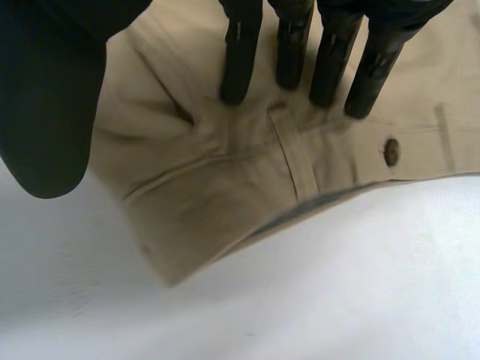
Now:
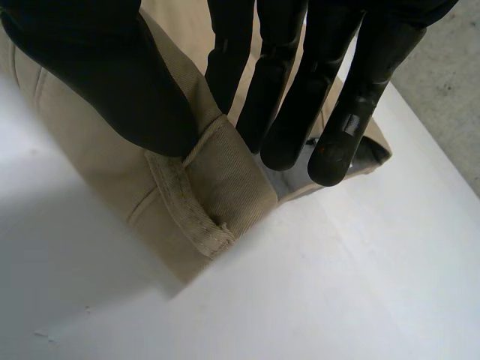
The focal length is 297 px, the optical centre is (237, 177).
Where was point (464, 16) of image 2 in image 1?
out of view
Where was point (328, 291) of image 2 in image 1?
[397, 286]
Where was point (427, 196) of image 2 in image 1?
out of view
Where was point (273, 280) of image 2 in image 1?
[344, 260]
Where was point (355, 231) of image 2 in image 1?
[449, 235]
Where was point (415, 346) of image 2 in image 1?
out of view
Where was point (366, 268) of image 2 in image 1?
[448, 276]
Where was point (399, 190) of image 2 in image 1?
out of view
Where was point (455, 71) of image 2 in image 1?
out of view
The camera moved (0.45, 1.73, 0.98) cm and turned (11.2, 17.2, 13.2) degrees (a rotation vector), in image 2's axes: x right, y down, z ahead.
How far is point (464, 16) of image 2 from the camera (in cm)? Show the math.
Match in image 1: out of view, so can't triangulate
Estimated depth ≈ 56.4 cm
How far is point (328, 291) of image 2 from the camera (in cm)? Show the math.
Match in image 1: (397, 286)
Lens distortion: small
Without the rotation = (397, 286) rotated by (-11.2, -17.2, -13.2) degrees = (329, 310)
Parallax in y = 310 - 291 = 19 px
Pixels from centre = 310 - 177 = 133 px
Depth = (focal length * move down - pixels from centre * move ahead) / parallax = (297 * 1.73 - 133 * 0.98) / 19 = (513.81 - 130.34) / 19 = 383.47 / 19 = 20.2 cm
